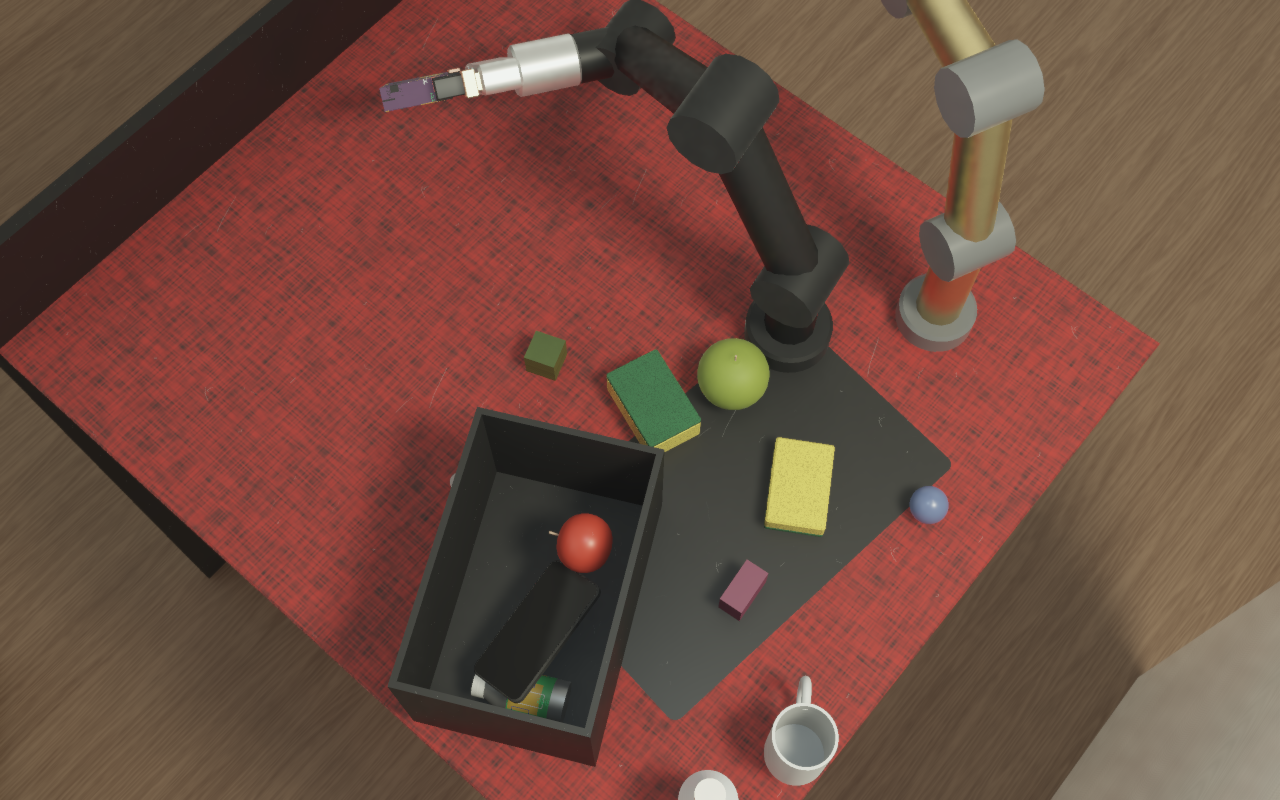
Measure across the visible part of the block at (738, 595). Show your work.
Real span ~ 6.1 cm
Edges: (727, 613), (758, 567)
Apparent span = sqrt((758 - 727)**2 + (613 - 567)**2) = 55 px
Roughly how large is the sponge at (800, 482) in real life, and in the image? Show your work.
Real span ~ 10.8 cm
Edges: (793, 532), (806, 441)
Apparent span = sqrt((806 - 793)**2 + (532 - 441)**2) = 92 px
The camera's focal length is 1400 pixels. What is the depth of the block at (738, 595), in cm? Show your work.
Depth = focal length * real span / apparent span = 1400 * 6.1 / 55 = 155.3 cm
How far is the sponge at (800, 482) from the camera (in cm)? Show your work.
Depth = focal length * real span / apparent span = 1400 * 10.8 / 92 = 164.3 cm
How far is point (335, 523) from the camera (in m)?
1.578
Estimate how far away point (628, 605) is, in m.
1.420
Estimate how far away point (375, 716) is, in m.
2.406
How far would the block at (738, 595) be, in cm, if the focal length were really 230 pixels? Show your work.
Depth = focal length * real span / apparent span = 230 * 6.1 / 55 = 25.5 cm
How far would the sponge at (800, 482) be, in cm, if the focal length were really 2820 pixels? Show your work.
Depth = focal length * real span / apparent span = 2820 * 10.8 / 92 = 331.0 cm
